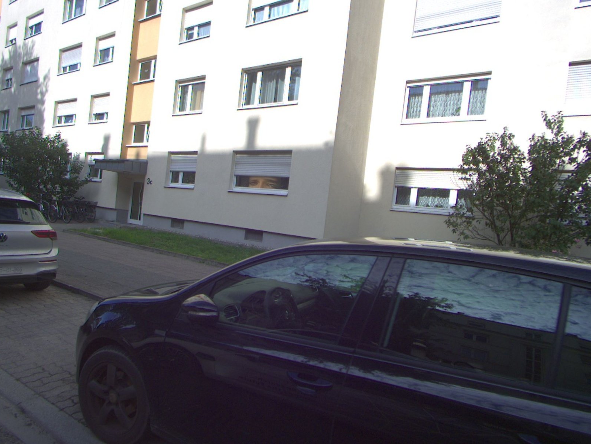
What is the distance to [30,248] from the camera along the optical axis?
470 cm

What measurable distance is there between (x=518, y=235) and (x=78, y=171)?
1725 centimetres

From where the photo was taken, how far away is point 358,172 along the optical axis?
483 inches

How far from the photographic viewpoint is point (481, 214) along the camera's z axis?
10891mm

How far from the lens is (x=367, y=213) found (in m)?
12.7

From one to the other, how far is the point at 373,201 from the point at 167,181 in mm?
8205

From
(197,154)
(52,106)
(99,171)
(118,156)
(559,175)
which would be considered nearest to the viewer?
(559,175)

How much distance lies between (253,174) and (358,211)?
12.5ft

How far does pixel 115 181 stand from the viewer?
54.1 ft

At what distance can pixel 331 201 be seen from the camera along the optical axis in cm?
1081

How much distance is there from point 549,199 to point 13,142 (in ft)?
62.3

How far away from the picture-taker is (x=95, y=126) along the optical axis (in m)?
17.6

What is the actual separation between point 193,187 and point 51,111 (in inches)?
501

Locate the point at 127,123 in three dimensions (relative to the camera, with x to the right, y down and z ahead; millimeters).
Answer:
(-7699, -4307, 16476)

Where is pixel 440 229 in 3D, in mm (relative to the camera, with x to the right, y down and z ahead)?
(4471, 246, 11484)

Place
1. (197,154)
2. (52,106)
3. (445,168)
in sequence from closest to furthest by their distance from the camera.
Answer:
(445,168), (197,154), (52,106)

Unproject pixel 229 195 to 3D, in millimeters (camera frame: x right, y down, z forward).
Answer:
(-2308, -870, 12708)

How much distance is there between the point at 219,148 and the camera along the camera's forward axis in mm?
13118

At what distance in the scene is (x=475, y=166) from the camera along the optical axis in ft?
32.0

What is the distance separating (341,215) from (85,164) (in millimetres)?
13891

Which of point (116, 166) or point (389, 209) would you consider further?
point (116, 166)

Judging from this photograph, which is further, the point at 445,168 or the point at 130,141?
the point at 130,141

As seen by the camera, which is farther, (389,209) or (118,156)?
(118,156)
